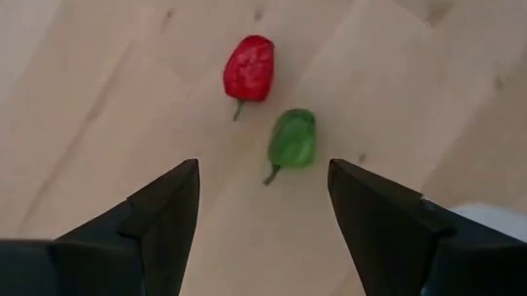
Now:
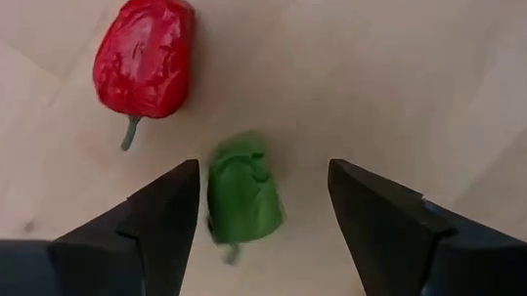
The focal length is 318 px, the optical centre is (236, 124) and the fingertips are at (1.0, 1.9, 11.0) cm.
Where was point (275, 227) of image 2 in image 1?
[306, 164]
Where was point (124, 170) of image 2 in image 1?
[228, 135]
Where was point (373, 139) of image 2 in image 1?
[375, 119]
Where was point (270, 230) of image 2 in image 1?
[303, 165]
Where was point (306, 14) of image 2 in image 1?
[335, 47]
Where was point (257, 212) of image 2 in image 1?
[301, 150]
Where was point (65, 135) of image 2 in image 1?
[194, 115]
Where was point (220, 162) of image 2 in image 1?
[289, 118]
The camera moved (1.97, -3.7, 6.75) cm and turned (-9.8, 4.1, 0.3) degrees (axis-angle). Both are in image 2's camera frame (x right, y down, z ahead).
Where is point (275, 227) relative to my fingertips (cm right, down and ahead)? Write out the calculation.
In image 1: (306, 164)
Lens distortion: small
Corrected for the turn = (306, 164) rotated by (9.8, -4.1, -0.3) degrees = (282, 109)
Disparity in y = 109 - 227 = -118 px
Pixels from centre = 109 - 124 = -15 px
Depth = (focal length * move down - pixels from centre * move ahead) / disparity = (318 * (-3.7) - (-15) * 6.75) / (-118) = (-1176.6 - (-101.25)) / (-118) = -1075.35 / (-118) = 9.1 cm
Right of the camera = (x - centre x) * depth / focal length = (275 - 236) * 9.1 / 318 = 1.1 cm
Down from the camera = (y - centre y) * depth / focal length = (227 - 124) * 9.1 / 318 = 2.9 cm
Offset = (right, down, depth) - fingertips = (1.1, 2.9, 9.1) - (1.0, 1.9, 11.0) = (0.1, 1.0, -1.9) cm
If I closed now, would that point be between the fingertips? yes
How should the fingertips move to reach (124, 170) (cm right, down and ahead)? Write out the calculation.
In image 1: (228, 135)
Lens distortion: small
Corrected for the turn = (228, 135) rotated by (9.8, -4.1, -0.3) degrees = (205, 80)
Disparity in y = 80 - 170 = -90 px
Pixels from centre = 80 - 124 = -44 px
Depth = (focal length * move down - pixels from centre * move ahead) / disparity = (318 * (-3.7) - (-44) * 6.75) / (-90) = (-1176.6 - (-297)) / (-90) = -879.6 / (-90) = 9.8 cm
Right of the camera = (x - centre x) * depth / focal length = (124 - 236) * 9.8 / 318 = -3.5 cm
Down from the camera = (y - centre y) * depth / focal length = (170 - 124) * 9.8 / 318 = 1.4 cm
Offset = (right, down, depth) - fingertips = (-3.5, 1.4, 9.8) - (1.0, 1.9, 11.0) = (-4.5, -0.5, -1.2) cm
If I closed now, would that point be between the fingertips? maybe
